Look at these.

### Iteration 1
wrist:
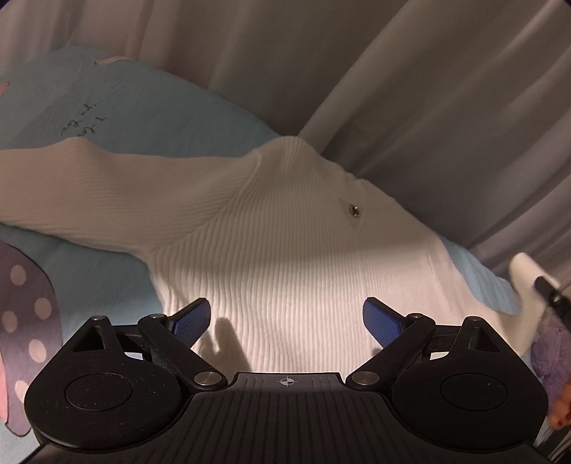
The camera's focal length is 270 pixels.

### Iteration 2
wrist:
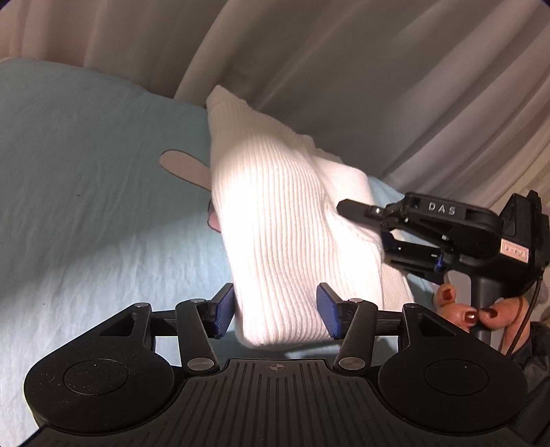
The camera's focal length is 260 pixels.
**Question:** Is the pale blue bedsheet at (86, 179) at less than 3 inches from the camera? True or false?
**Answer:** False.

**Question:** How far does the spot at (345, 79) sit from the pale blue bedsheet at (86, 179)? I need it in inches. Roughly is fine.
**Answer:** 16 inches.

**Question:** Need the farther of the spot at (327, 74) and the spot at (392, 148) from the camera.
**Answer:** The spot at (392, 148).

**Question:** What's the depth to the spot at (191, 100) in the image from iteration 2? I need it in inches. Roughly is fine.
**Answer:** 14 inches.

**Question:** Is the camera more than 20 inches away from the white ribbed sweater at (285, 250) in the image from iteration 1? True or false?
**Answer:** False.

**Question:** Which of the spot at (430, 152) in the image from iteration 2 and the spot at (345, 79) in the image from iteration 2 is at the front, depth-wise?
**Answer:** The spot at (345, 79) in the image from iteration 2.

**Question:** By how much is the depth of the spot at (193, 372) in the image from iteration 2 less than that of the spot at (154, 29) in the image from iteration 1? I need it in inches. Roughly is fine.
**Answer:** 10 inches.

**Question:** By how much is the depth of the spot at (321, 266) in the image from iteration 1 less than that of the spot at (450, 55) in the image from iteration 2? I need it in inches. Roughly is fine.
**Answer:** 3 inches.

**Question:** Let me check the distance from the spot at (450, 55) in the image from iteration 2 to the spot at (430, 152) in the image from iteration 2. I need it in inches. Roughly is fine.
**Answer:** 9 inches.

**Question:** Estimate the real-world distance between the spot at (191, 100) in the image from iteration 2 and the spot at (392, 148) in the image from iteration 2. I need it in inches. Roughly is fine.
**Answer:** 16 inches.

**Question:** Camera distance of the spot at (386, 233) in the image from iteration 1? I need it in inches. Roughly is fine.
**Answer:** 13 inches.

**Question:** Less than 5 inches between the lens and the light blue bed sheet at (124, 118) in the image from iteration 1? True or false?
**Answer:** False.

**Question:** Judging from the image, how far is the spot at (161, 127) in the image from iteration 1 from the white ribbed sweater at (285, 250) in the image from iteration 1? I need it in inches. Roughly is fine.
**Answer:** 8 inches.

